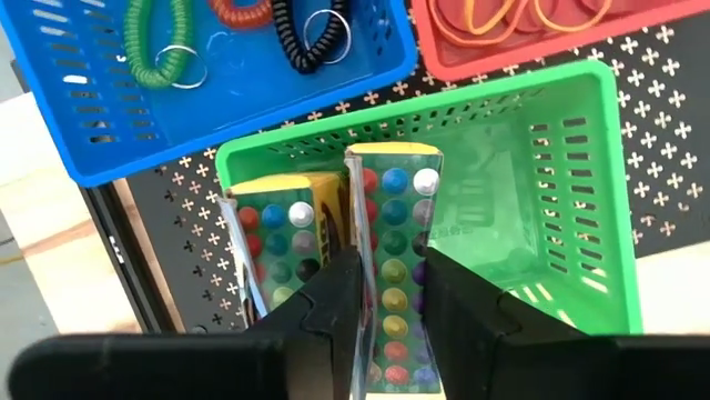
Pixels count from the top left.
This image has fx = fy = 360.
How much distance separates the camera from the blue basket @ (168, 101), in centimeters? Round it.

From the lens, the blue basket @ (168, 101) is about 20cm away.

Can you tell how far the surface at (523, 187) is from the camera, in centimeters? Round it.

Along the camera's viewing axis, the surface at (523, 187) is 19cm out.

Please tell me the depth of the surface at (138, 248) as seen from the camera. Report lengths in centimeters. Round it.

The surface at (138, 248) appears at a camera distance of 36cm.

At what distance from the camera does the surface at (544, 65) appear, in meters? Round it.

Relative to the camera, the surface at (544, 65) sits at a depth of 0.18m.

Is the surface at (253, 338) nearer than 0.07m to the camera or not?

Yes

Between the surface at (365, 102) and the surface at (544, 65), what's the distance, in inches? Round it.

Going straight from the surface at (365, 102) to the surface at (544, 65) covers 4in.

